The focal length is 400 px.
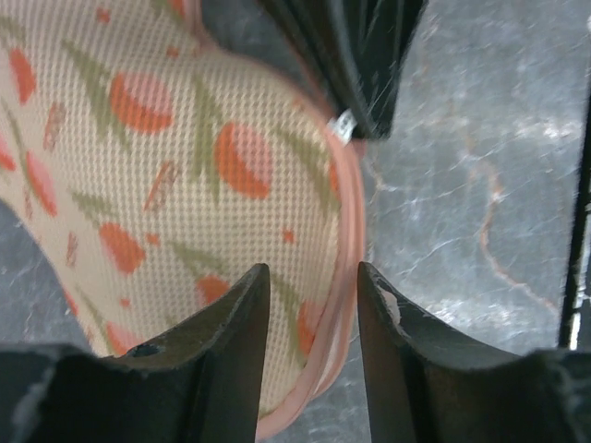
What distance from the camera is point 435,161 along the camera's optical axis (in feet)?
0.729

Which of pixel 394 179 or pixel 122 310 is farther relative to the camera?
pixel 394 179

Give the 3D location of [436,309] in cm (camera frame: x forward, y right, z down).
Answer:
(22.5, 8.1, 5.1)

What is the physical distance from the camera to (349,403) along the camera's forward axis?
9.17 inches

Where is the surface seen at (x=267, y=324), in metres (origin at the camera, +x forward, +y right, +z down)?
(0.149, -0.010, 0.038)

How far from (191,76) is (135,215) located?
59 mm

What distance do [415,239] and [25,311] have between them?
0.241 m

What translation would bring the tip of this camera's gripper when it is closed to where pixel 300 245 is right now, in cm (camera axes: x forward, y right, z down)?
(0.3, -0.4, -1.0)

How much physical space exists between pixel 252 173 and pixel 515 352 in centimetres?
18.4

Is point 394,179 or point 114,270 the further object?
point 394,179

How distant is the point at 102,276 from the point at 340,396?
146mm

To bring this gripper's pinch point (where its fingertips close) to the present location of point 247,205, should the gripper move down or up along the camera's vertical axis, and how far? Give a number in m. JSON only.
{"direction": "up", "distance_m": 0.025}

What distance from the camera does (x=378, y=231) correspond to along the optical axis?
22.7 cm

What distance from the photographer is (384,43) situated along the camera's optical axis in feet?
0.439

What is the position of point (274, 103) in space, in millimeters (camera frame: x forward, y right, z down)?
(148, -8, -43)

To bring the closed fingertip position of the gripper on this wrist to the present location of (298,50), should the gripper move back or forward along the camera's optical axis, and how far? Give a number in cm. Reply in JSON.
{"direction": "back", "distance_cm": 2.0}

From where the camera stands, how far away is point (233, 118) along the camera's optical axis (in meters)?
0.149

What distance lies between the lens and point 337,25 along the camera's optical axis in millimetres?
113

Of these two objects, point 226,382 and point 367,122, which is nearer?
point 226,382

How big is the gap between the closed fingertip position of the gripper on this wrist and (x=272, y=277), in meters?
0.018

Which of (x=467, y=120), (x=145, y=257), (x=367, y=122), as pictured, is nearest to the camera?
(x=367, y=122)

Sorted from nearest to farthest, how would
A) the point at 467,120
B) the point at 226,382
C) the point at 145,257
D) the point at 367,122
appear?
the point at 226,382, the point at 367,122, the point at 145,257, the point at 467,120

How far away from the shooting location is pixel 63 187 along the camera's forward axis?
176 millimetres

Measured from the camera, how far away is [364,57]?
12.7 cm

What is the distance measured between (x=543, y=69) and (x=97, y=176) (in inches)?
9.17

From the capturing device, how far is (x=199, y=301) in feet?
0.551

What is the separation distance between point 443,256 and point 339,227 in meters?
0.107
